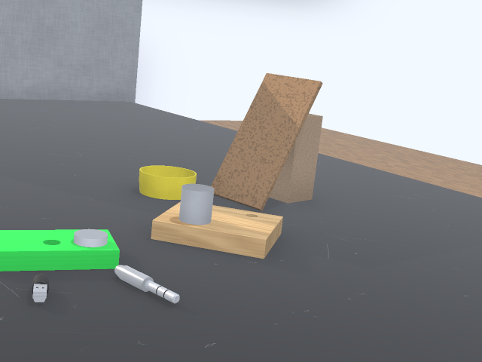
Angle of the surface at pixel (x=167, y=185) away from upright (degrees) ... 3°
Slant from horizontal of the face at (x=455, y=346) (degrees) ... 0°
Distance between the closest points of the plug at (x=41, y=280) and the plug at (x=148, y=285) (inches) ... 2 in
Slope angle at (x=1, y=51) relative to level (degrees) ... 90°
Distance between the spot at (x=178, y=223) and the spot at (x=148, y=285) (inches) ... 5 in
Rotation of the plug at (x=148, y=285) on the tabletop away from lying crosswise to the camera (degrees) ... 44°
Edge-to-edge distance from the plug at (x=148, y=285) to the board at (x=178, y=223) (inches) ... 4 in
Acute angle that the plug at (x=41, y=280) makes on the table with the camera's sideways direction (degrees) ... 76°
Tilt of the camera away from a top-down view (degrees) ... 78°
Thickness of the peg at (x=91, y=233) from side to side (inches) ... 1 in
